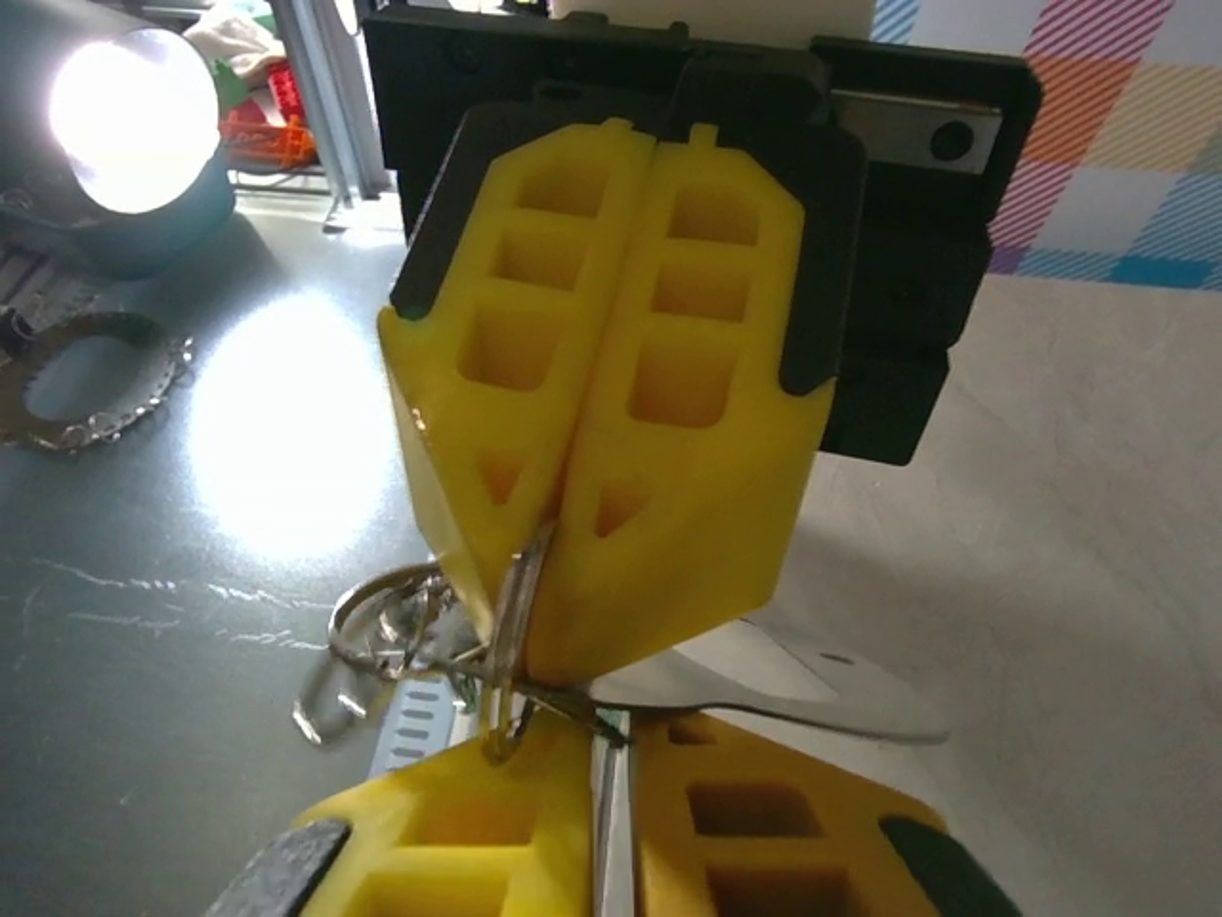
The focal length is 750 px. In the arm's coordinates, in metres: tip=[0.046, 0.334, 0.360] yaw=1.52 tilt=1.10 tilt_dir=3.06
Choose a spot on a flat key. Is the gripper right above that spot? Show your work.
Flat key: pixel (608, 738)
Spot straight below the gripper: (614, 744)
Gap right in the picture ≈ -0.002 m
Gap up in the picture ≈ -0.002 m
Picture right, in the arm's axes = (cos(yaw), sin(yaw)) = (cos(1.52), sin(1.52)) = (0.051, 0.999)
Picture up, in the arm's axes = (-sin(yaw), cos(yaw)) = (-0.999, 0.051)
Move = gap right · picture right + gap up · picture up = -0.002 · (0.051, 0.999) + (-0.002) · (-0.999, 0.051) = (0.002, -0.002) m
Goal = tip + move = (0.046, 0.334) + (0.002, -0.002) = (0.048, 0.332) m
Length of the move = √(0.002² + (-0.002)²) = 0.003 m
Lined up (within 0.02 m)? 0.003 < 0.02, so yes
